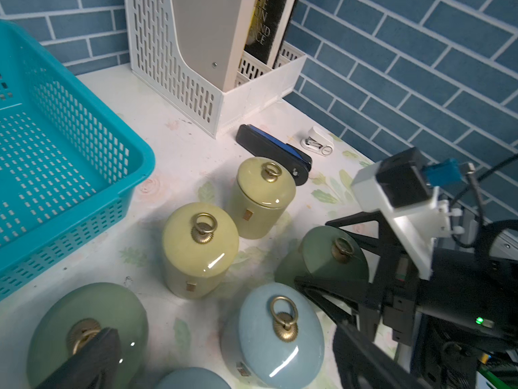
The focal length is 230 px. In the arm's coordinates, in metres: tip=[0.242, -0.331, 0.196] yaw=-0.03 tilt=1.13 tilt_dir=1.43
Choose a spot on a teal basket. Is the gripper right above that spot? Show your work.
Teal basket: pixel (134, 149)
Where the gripper would land: (186, 363)
Offset right in the image ≈ -0.087 m
Offset up in the image ≈ 0.180 m
Image right, in the arm's axes = (cos(yaw), sin(yaw)) = (cos(-0.03), sin(-0.03)) = (1.000, -0.030)
Image up, in the arm's axes = (-sin(yaw), cos(yaw)) = (0.030, 1.000)
Move = offset right × image right + offset up × image up = -0.087 × (1.000, -0.030) + 0.180 × (0.030, 1.000) = (-0.082, 0.183) m
Target = tip + move = (0.242, -0.331) + (-0.082, 0.183) = (0.160, -0.148) m
Distance to move = √((-0.082)² + 0.183²) = 0.201 m
Lined up (within 0.02 m)? 0.201 ≥ 0.02, so no
